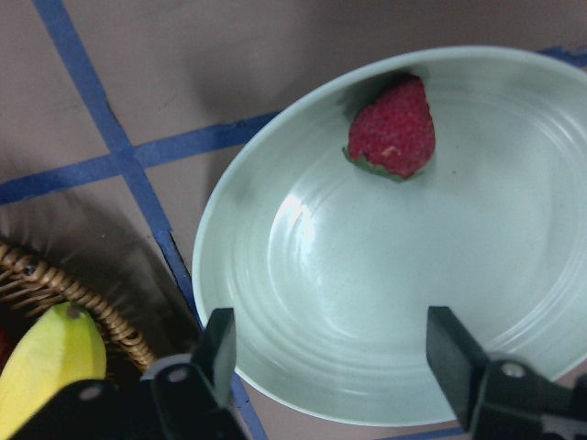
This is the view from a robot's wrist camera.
Pixel column 106, row 276 is at a depth of 0.210 meters.
The camera sees pixel column 299, row 30 at a depth of 0.153 meters.
From the viewpoint of this photo, pixel column 143, row 247 is 0.203 meters away.
